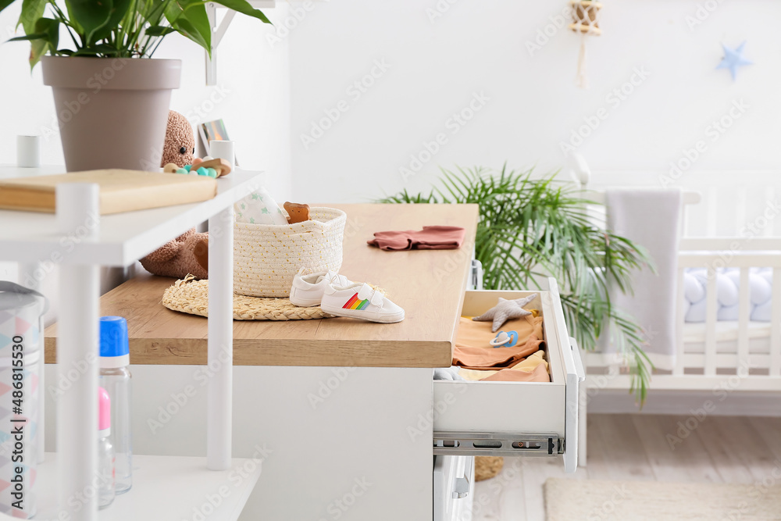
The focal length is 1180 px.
Length of the straight line joining the woven round placemat at (242, 305) and the woven white basket at (286, 251) (m)? Round it.
Answer:
Approx. 0.1 metres
Could you check which is nearer to the camera, the terracotta plant pot at (112, 109) or the white towel on crib at (647, 285)?
Answer:
The terracotta plant pot
